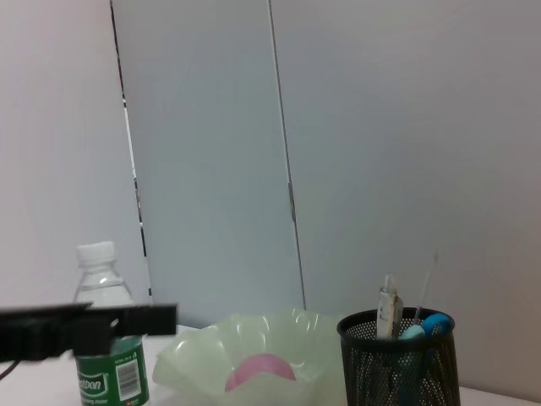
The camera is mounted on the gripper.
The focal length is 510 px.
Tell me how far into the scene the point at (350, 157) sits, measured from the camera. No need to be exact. It's 22 inches away.
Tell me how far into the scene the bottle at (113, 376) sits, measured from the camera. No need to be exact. It's 18 inches away.
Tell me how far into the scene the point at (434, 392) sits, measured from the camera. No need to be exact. It's 13 inches away.
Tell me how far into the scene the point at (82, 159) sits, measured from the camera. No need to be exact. It's 34 inches away.
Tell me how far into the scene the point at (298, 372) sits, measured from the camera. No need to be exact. It's 22 inches away.
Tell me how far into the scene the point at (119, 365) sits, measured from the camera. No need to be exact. It's 18 inches away.
